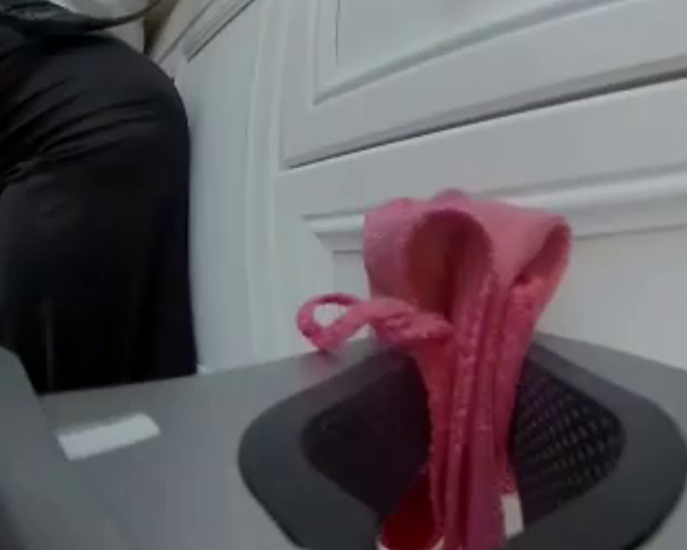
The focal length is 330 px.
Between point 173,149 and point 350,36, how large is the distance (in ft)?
0.719

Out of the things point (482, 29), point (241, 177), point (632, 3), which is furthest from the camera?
point (241, 177)

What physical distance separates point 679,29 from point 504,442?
0.149 m

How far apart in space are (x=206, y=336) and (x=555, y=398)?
0.326m

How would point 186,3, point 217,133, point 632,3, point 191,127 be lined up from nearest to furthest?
1. point 632,3
2. point 217,133
3. point 191,127
4. point 186,3

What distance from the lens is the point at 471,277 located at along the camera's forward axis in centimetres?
8.4

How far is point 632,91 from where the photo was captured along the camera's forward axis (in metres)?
0.067

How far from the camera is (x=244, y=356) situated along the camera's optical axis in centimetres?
28.7

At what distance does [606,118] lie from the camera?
0.076 m

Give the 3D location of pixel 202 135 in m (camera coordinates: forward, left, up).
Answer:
(0.322, 0.146, 0.125)

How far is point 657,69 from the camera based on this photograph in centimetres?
5.9

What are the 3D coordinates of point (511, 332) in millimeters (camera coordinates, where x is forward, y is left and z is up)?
(84, -43, -18)

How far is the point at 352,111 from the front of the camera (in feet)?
0.529

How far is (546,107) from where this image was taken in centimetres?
9.2

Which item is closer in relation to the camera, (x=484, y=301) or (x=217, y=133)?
(x=484, y=301)

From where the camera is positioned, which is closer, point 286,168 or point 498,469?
point 498,469

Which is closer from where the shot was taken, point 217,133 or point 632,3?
point 632,3

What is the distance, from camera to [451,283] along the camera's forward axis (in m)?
0.090

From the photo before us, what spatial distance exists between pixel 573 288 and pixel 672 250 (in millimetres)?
37

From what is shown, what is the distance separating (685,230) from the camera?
0.069 m

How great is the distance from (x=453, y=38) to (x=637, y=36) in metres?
0.078

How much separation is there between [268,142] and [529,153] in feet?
0.576

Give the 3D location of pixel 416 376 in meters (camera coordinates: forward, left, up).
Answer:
(0.095, -0.019, -0.029)
